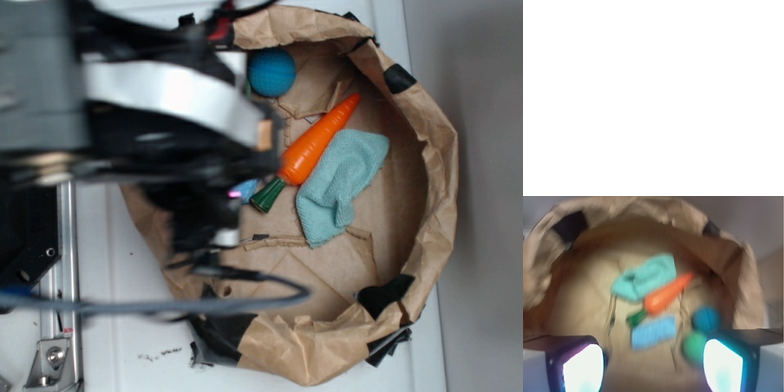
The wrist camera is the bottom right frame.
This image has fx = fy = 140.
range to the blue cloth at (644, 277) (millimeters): 195
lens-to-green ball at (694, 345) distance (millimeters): 169
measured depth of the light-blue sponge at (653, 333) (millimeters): 184
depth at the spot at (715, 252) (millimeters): 165
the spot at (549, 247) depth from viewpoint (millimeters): 129
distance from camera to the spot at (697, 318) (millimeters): 185
